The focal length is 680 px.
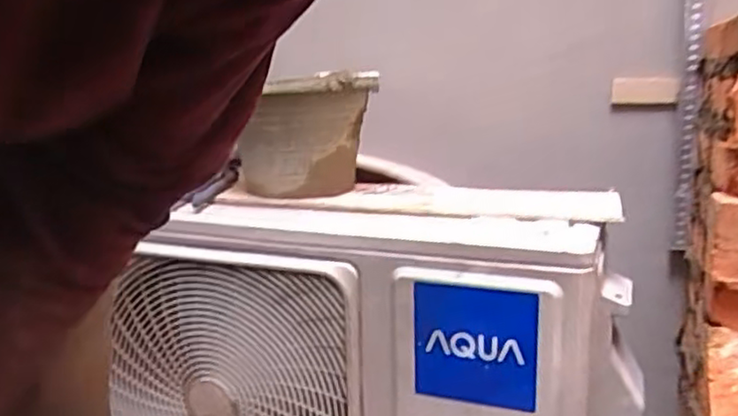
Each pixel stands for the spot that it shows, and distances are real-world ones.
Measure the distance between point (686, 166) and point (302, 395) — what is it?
65.8 cm

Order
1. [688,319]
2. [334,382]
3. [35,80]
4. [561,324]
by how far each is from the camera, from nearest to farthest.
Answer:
1. [35,80]
2. [561,324]
3. [334,382]
4. [688,319]

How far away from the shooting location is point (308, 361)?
89.7cm

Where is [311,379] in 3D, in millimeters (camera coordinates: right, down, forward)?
(-76, 227, 901)

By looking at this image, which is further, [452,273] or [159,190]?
[452,273]

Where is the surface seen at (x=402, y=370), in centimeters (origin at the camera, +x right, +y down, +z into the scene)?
(4.1, 20.2, 84.5)

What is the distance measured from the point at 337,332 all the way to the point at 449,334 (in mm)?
150

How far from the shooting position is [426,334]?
820 mm

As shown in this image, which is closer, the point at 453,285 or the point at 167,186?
the point at 167,186

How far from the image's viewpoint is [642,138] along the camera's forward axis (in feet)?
3.459

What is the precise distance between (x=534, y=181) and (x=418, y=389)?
450 mm

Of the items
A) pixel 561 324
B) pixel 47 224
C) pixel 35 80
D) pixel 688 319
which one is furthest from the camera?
pixel 688 319

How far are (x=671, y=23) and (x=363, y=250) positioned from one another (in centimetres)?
57.8

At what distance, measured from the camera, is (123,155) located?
13.25 inches

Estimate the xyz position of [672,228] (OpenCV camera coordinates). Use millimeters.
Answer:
(473, 32, 1058)

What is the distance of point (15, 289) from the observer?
0.349m

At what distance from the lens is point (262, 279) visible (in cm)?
88.3

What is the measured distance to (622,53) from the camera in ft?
3.433

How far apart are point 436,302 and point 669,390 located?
54.4 centimetres

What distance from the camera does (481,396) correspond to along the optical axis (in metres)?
0.812

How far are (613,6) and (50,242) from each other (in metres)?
0.937

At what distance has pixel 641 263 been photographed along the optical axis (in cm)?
109.3

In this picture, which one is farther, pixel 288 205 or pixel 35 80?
pixel 288 205
